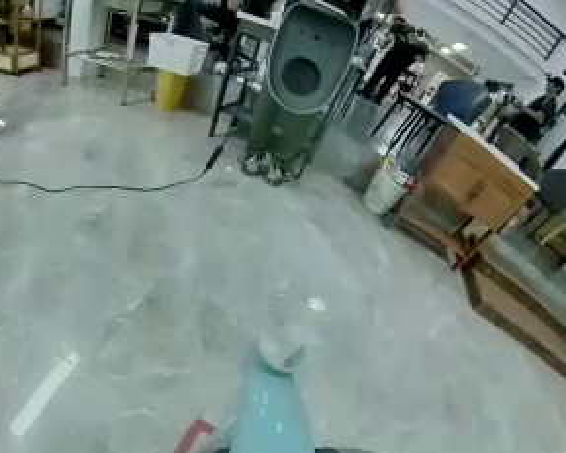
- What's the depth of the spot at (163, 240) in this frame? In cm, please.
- around 107 centimetres
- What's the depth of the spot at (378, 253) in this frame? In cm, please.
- around 160 centimetres
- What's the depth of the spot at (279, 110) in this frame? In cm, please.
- around 157 centimetres
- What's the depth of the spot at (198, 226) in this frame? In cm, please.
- around 120 centimetres
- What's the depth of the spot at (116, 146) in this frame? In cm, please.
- around 147 centimetres
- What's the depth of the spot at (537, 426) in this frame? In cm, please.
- around 106 centimetres
